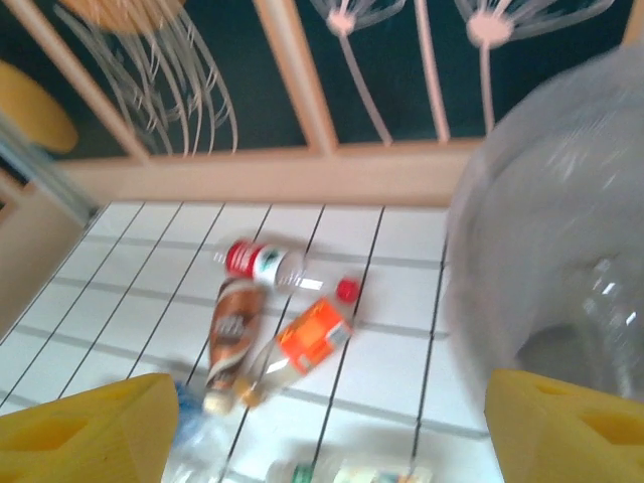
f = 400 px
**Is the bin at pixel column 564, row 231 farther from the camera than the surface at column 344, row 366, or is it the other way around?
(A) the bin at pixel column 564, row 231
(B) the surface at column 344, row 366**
(B) the surface at column 344, row 366

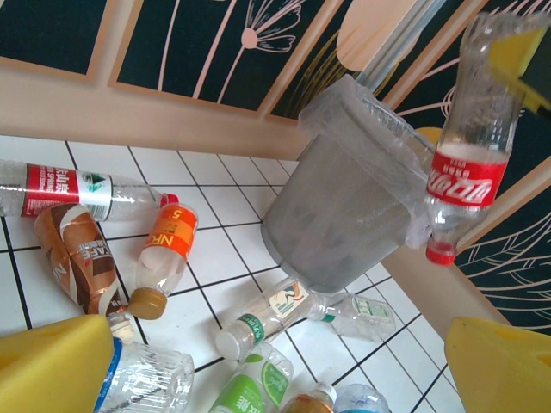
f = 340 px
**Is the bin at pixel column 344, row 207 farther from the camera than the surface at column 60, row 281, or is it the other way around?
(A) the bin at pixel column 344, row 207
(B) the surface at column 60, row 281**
(A) the bin at pixel column 344, row 207

